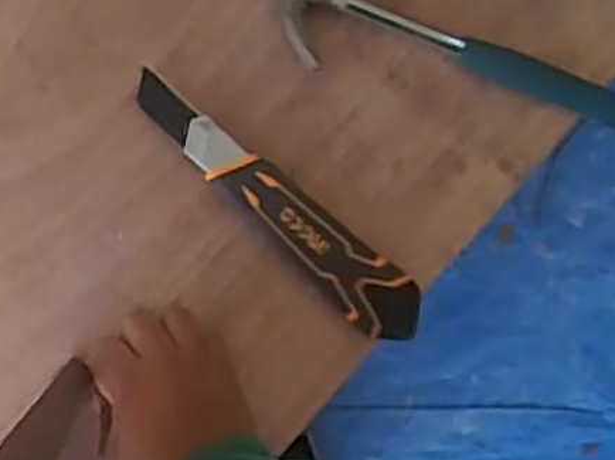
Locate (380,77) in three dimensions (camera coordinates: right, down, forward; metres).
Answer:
(0.049, -0.103, 0.612)

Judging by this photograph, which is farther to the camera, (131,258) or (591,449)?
(591,449)

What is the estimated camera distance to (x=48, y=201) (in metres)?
0.578

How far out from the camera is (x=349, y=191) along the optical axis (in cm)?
60.8

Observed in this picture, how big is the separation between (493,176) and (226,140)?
0.185 meters

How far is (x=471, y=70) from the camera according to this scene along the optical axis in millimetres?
623

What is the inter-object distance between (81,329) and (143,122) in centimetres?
13.9

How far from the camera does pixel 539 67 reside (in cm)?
63.2

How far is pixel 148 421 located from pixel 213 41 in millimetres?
252

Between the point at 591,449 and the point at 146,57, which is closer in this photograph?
the point at 146,57

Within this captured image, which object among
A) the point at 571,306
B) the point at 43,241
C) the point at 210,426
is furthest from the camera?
the point at 571,306

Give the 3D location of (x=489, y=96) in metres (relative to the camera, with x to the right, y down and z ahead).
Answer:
(0.124, -0.091, 0.623)

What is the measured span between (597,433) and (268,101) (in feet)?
2.836

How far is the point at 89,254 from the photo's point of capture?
0.581 meters

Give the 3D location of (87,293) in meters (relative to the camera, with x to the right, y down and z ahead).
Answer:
(-0.141, 0.041, 0.581)

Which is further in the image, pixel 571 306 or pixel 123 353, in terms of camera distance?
pixel 571 306

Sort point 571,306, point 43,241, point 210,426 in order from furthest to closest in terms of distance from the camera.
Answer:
1. point 571,306
2. point 43,241
3. point 210,426

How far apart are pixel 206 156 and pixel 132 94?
0.065m

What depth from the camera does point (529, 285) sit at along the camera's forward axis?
1255mm

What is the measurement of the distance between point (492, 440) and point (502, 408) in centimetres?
4.6

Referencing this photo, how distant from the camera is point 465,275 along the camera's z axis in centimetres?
124.2

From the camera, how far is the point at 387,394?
4.062 feet

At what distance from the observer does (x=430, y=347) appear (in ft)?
4.059
